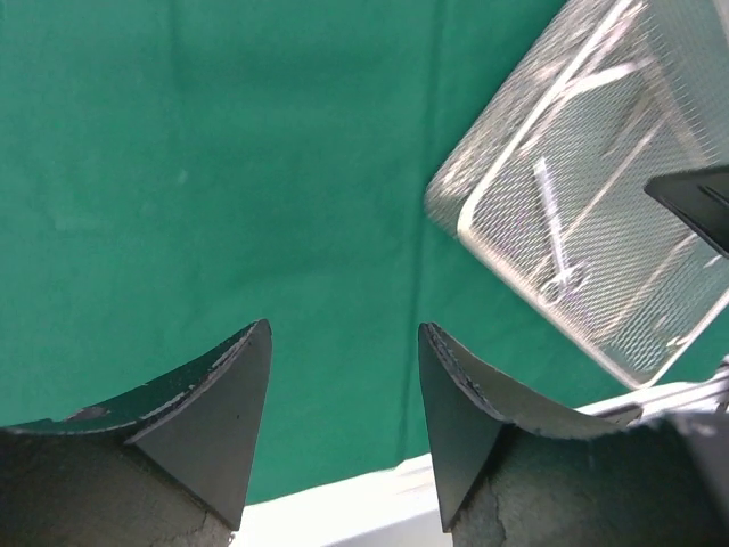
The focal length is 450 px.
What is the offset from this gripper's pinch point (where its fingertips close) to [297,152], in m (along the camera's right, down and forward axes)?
(-0.040, -0.105, 0.163)

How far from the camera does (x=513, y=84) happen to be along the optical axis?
33.6cm

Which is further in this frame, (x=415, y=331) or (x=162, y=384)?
(x=415, y=331)

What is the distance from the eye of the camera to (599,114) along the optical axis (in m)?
0.39

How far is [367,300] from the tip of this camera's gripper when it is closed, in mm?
235

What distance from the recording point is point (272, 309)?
357 mm

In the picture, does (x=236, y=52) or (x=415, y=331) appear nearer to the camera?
(x=236, y=52)

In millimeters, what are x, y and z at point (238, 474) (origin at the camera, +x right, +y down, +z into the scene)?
(-31, 49, 110)

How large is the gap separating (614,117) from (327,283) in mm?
295

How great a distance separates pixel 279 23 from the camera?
0.906ft

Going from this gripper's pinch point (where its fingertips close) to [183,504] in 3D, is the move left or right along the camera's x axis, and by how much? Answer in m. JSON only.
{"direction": "left", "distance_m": 0.026}

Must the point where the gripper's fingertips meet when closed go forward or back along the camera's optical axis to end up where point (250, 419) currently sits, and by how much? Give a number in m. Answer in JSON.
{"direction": "back", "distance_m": 0.028}

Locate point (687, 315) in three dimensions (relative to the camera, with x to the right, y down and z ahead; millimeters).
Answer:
(351, 39, 478)

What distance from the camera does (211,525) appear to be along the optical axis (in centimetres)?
9.0

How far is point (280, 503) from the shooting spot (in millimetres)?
454

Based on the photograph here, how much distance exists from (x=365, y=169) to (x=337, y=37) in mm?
90

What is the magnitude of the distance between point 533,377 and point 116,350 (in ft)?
1.39

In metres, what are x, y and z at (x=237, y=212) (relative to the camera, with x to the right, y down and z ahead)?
(-0.088, -0.047, 0.315)

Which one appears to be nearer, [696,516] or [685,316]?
[696,516]

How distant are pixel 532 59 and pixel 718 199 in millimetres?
163

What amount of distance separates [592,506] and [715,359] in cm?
77.0

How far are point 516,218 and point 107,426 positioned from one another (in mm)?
390

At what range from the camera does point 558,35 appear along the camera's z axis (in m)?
0.34

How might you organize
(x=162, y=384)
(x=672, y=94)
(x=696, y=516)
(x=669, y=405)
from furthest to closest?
(x=669, y=405) → (x=672, y=94) → (x=162, y=384) → (x=696, y=516)

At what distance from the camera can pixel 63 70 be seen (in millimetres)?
248

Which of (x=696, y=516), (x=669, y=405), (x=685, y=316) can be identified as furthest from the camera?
(x=669, y=405)

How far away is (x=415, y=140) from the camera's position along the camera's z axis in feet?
1.11
